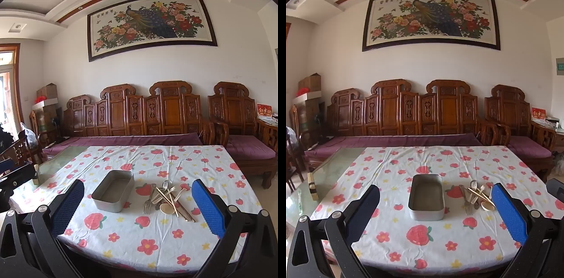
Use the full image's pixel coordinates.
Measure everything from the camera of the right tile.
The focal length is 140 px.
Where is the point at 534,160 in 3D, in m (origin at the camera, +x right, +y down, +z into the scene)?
(1.048, 0.199, 1.013)

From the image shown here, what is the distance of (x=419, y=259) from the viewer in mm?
267

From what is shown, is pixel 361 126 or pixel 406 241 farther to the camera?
pixel 361 126

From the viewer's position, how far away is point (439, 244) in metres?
0.32

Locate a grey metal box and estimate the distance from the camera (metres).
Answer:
(426,197), 0.518 metres

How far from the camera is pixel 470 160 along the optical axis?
0.79 metres

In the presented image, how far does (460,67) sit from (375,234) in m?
1.75

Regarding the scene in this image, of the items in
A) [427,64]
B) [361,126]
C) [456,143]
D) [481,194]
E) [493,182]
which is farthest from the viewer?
[361,126]

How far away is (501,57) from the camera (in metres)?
1.38

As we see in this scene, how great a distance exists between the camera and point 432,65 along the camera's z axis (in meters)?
1.51

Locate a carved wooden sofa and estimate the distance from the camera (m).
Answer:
(413,119), 1.615 m

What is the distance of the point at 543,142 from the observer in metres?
1.18

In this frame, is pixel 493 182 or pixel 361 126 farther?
pixel 361 126

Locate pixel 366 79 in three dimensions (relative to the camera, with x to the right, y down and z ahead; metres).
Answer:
(-0.779, -0.785, 1.605)

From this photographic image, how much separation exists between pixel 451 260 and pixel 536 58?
2441 mm

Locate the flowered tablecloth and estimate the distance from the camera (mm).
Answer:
[431,243], 322 mm

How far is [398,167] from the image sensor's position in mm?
739

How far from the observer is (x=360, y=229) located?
70 mm

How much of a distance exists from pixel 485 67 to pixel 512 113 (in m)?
0.69

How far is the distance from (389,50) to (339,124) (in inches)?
47.30

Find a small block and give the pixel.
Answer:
(312, 185)
